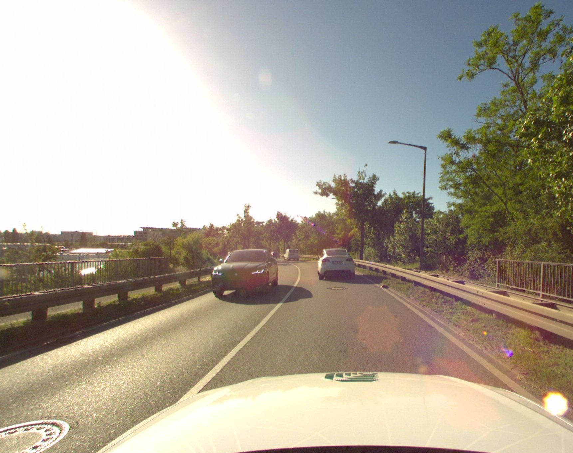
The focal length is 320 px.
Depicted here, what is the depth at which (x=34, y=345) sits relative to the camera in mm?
6321

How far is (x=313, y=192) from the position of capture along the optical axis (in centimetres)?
2822

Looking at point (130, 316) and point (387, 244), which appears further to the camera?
point (387, 244)

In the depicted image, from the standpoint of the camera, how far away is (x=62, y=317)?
7.43 meters

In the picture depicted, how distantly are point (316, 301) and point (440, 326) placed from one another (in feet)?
14.1

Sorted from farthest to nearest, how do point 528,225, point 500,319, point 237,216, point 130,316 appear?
1. point 237,216
2. point 528,225
3. point 130,316
4. point 500,319

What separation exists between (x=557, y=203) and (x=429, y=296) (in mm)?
4021

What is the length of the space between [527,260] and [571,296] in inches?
61.3

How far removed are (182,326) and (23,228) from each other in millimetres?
15805

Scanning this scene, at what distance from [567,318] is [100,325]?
8579mm

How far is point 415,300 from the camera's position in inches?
332

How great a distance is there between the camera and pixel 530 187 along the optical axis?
406 inches

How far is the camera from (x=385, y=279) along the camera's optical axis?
13.9m

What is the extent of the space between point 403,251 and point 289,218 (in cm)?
4591

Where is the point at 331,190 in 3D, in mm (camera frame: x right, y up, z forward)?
(4001, 2947, 27472)

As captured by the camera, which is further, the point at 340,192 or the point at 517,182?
the point at 340,192

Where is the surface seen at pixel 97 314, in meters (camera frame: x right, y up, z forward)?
(-4.24, -2.03, 8.29)

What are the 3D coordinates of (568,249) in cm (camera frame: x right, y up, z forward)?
(927, -71, 910)

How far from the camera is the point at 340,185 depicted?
28296 mm

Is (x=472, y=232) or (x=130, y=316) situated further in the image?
(x=472, y=232)

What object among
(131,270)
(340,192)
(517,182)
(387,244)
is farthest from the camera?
(387,244)

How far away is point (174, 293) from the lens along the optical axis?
12004 mm

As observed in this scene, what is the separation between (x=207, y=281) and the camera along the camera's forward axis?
15.9 m
